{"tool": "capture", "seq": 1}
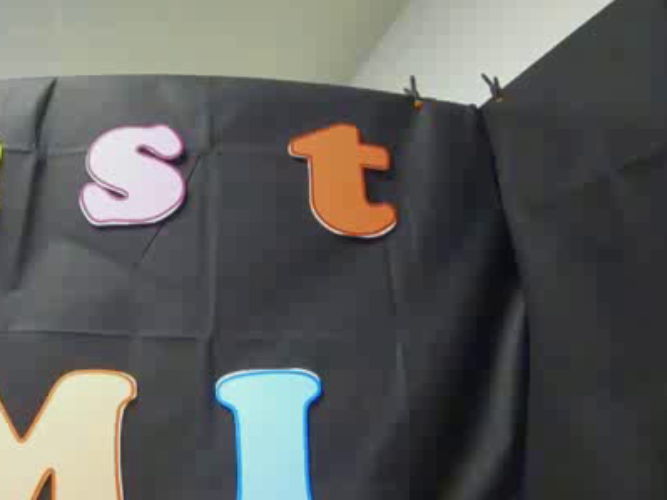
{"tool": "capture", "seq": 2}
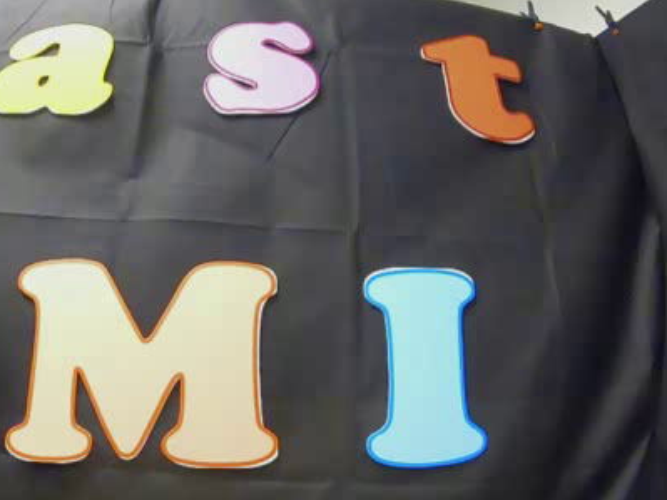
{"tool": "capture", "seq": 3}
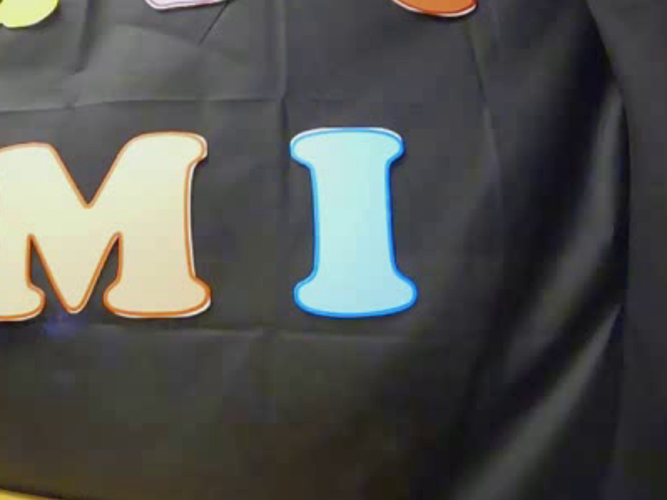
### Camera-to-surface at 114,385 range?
Close to 71 cm.

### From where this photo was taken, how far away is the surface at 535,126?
Around 81 cm.

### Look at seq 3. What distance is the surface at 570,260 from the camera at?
I'd estimate 79 cm.

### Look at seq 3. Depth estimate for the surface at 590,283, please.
Around 79 cm.

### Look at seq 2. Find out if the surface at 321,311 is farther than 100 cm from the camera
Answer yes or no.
no

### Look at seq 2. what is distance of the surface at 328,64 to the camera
Looks like 92 cm.

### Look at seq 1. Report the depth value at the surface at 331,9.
That's 227 cm.

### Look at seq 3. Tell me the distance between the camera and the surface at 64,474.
The camera is 68 cm from the surface at 64,474.

